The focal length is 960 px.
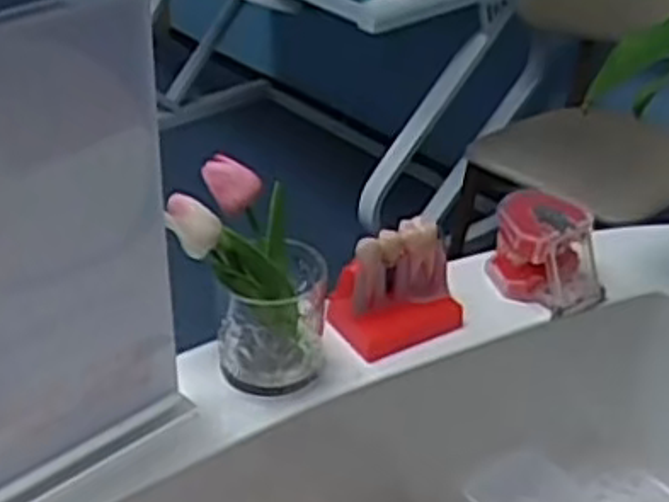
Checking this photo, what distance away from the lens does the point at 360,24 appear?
7.667 ft

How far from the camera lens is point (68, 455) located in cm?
61.9

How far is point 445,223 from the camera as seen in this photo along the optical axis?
2702 mm

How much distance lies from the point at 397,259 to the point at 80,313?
25.3 centimetres

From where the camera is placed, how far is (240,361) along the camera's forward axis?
68.0 centimetres

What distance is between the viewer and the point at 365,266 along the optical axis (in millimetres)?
725

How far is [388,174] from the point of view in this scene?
248.4cm

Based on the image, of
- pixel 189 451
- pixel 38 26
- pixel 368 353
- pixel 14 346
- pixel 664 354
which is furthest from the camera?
pixel 664 354

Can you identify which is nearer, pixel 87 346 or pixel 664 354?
pixel 87 346

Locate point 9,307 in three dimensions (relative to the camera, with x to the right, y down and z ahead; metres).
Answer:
(-0.194, 0.033, 0.560)

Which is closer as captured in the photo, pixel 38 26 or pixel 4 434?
pixel 38 26

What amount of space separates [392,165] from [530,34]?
47.4 cm

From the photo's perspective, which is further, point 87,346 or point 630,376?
point 630,376

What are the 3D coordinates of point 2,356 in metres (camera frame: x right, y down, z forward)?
(-0.203, 0.064, 0.571)

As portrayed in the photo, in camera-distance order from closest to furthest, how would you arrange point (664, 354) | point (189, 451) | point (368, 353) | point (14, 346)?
point (14, 346), point (189, 451), point (368, 353), point (664, 354)

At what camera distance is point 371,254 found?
725 mm

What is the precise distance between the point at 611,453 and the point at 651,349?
0.360 feet

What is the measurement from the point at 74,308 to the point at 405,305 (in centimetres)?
27.2

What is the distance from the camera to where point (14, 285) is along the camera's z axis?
0.552 metres

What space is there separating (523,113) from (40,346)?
6.656 ft

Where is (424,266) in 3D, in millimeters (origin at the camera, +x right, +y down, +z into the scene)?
(69, 12, 748)

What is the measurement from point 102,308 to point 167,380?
0.093 m

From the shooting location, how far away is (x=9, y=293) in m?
0.554
